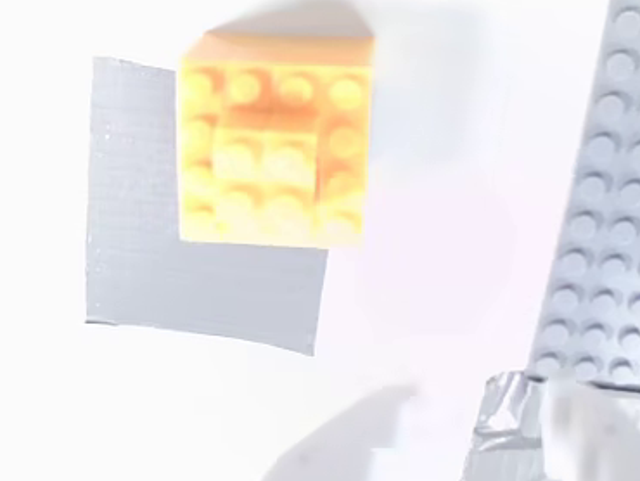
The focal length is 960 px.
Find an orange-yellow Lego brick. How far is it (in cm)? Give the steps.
Location: (274, 109)
Edges: (179, 136), (367, 144)
Apparent size = sqrt((367 - 179)^2 + (144 - 136)^2) = 188 px
Real size ≈ 3.2 cm
Distance from the camera = focal length * real size / apparent size = 960 * 3.2 / 188 = 16.3 cm
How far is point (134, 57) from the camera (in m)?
0.166
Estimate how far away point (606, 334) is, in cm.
19.3
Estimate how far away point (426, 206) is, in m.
0.181
